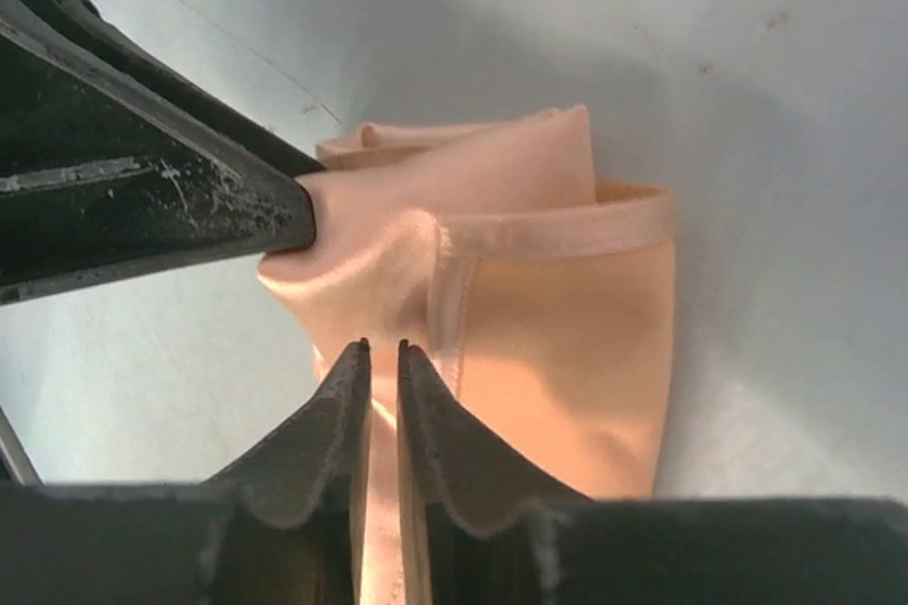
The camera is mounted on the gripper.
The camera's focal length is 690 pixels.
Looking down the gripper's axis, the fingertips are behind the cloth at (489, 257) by 0.3 inches.
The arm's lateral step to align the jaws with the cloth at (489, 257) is 0.8 inches right.
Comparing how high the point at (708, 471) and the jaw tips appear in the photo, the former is lower.
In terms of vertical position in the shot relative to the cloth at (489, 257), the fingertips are further down.
